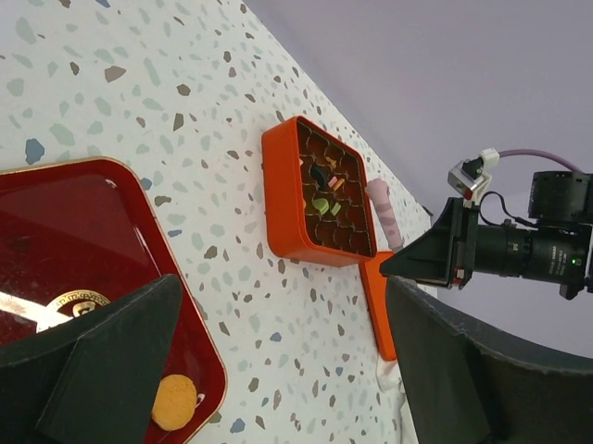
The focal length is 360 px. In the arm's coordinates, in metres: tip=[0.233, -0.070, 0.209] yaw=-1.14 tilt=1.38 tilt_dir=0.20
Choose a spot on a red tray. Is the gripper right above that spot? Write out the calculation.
Red tray: pixel (81, 230)
Spot straight below the gripper: (81, 331)
Gap right in the image ~ -0.019 m
Gap up in the image ~ 0.075 m
Image right, in the arm's axes = (cos(yaw), sin(yaw)) = (cos(-1.14), sin(-1.14)) = (0.418, -0.909)
Image up, in the arm's axes = (-sin(yaw), cos(yaw)) = (0.909, 0.418)
Move = gap right * image right + gap up * image up = -0.019 * (0.418, -0.909) + 0.075 * (0.909, 0.418) = (0.060, 0.049) m
New position = tip + move = (0.233, -0.070) + (0.060, 0.049) = (0.293, -0.021) m
Length of the move = sqrt(0.060**2 + 0.049**2) = 0.077 m
Lined up (within 0.02 m)? 0.077 >= 0.02, so no
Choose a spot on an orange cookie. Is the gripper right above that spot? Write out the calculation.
Orange cookie: pixel (176, 400)
Spot straight below the gripper: (81, 331)
Gap right in the image ~ 0.081 m
Gap up in the image ~ -0.048 m
Image right, in the arm's axes = (cos(yaw), sin(yaw)) = (cos(-1.14), sin(-1.14)) = (0.418, -0.909)
Image up, in the arm's axes = (-sin(yaw), cos(yaw)) = (0.909, 0.418)
Move = gap right * image right + gap up * image up = 0.081 * (0.418, -0.909) + (-0.048) * (0.909, 0.418) = (-0.010, -0.094) m
New position = tip + move = (0.233, -0.070) + (-0.010, -0.094) = (0.223, -0.164) m
Length of the move = sqrt((-0.010)**2 + (-0.094)**2) = 0.095 m
Lined up (within 0.02 m)? 0.095 >= 0.02, so no
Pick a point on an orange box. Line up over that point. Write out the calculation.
Orange box: pixel (306, 235)
Spot straight below the gripper: (81, 331)
Gap right in the image ~ 0.196 m
Gap up in the image ~ 0.125 m
Image right, in the arm's axes = (cos(yaw), sin(yaw)) = (cos(-1.14), sin(-1.14)) = (0.418, -0.909)
Image up, in the arm's axes = (-sin(yaw), cos(yaw)) = (0.909, 0.418)
Move = gap right * image right + gap up * image up = 0.196 * (0.418, -0.909) + 0.125 * (0.909, 0.418) = (0.196, -0.126) m
New position = tip + move = (0.233, -0.070) + (0.196, -0.126) = (0.429, -0.196) m
Length of the move = sqrt(0.196**2 + (-0.126)**2) = 0.233 m
Lined up before the move (within 0.02 m)? 0.233 >= 0.02, so no
